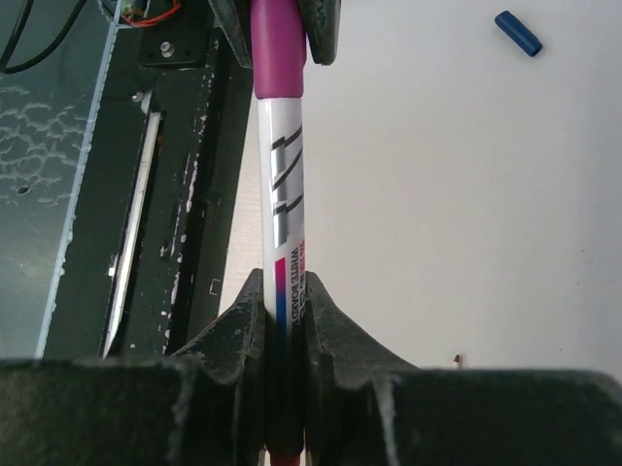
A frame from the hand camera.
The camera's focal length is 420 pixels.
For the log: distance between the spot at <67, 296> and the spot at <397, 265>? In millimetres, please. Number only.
290

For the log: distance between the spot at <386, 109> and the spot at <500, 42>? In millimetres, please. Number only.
102

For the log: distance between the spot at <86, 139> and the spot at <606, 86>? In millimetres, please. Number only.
443

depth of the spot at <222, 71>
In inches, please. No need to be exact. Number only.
15

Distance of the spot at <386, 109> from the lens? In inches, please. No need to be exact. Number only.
14

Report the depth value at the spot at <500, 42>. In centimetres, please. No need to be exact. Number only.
34

